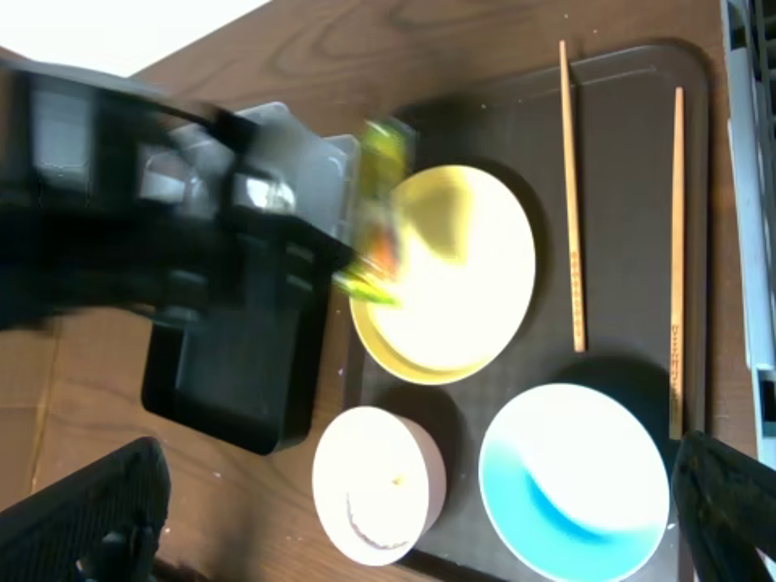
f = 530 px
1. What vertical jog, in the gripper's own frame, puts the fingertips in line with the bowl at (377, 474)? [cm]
down: 26.6 cm
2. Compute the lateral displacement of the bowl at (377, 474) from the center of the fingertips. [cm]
left: 3.1 cm
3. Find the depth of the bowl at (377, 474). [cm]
45.8 cm
